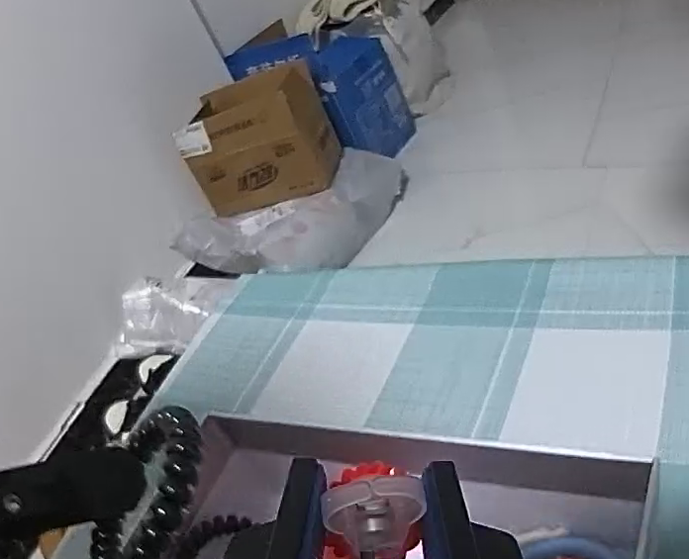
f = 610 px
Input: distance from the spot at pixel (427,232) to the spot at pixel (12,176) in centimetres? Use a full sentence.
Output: Measured point to point, the spot at pixel (427,232) and the spot at pixel (12,176) are 78.1 cm apart.
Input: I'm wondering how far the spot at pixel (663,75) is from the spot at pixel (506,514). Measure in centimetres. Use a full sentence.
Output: The real-world distance between the spot at pixel (506,514) and the spot at pixel (663,75) is approximately 143.7 cm.
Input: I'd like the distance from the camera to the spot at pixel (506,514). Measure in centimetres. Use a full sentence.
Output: Looking through the camera, the spot at pixel (506,514) is about 20.3 cm away.
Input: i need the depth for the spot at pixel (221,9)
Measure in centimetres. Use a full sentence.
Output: The camera's distance to the spot at pixel (221,9) comes out to 134.2 cm.
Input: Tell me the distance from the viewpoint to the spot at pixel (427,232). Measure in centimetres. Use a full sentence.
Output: The camera is separated from the spot at pixel (427,232) by 117.2 cm.
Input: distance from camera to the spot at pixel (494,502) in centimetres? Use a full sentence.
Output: The range from the camera to the spot at pixel (494,502) is 20.1 cm.
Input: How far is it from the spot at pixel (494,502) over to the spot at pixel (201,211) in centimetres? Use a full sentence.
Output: The 3D distance between the spot at pixel (494,502) and the spot at pixel (201,211) comes to 120.0 cm.
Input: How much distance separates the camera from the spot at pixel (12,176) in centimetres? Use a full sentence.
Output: The estimated depth of the spot at pixel (12,176) from the camera is 95.2 cm.
